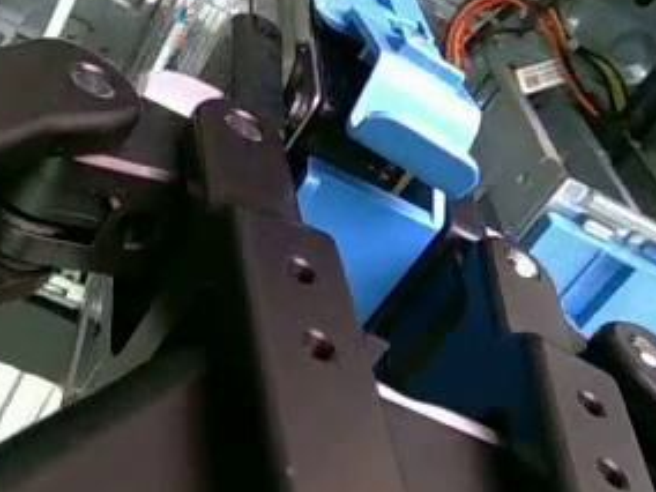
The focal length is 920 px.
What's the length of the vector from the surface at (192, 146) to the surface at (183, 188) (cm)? Approximately 0.5cm.
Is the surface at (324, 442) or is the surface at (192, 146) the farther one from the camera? The surface at (192, 146).
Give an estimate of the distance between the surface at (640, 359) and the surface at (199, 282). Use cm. Approximately 6.0cm.
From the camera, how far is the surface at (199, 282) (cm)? Approximately 9.4cm.
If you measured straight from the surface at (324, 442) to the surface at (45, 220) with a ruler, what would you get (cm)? Approximately 4.7cm.
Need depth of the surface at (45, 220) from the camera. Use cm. Approximately 10.3cm.
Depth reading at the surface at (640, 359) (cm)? Approximately 12.1cm.
